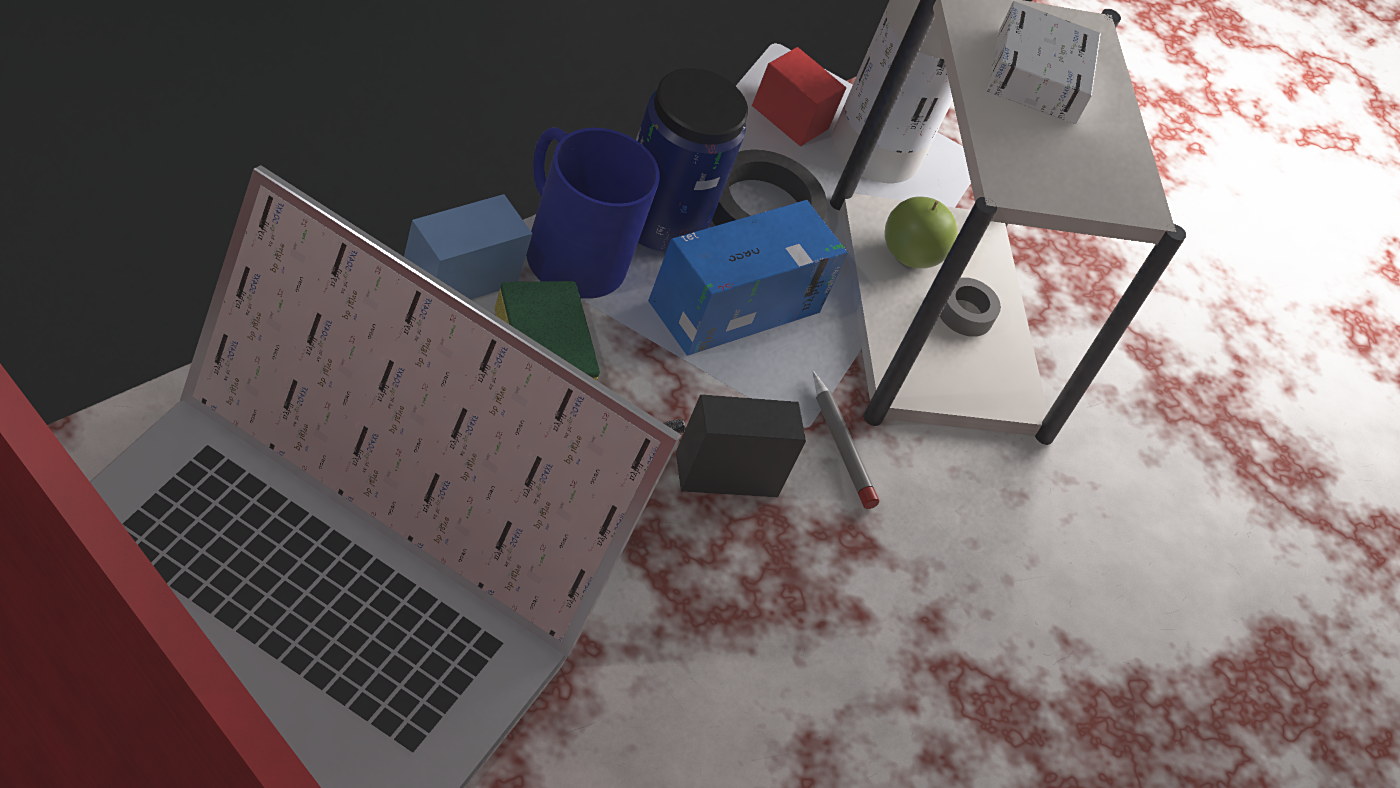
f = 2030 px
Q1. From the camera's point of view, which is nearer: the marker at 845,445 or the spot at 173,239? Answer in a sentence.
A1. The marker at 845,445 is nearer.

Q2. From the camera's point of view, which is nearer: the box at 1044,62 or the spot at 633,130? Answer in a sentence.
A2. The box at 1044,62 is nearer.

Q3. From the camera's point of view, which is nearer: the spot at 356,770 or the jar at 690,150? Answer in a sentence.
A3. The spot at 356,770 is nearer.

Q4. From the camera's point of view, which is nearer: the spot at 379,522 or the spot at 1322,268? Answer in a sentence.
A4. The spot at 379,522 is nearer.

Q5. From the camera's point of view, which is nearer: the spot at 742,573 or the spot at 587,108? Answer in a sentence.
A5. The spot at 742,573 is nearer.

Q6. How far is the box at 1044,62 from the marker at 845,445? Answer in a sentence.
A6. That's roughly 34 centimeters.

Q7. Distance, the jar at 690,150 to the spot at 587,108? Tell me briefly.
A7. Estimated: 138 centimeters.

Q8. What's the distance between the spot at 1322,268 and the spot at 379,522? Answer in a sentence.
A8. The distance is about 99 centimeters.

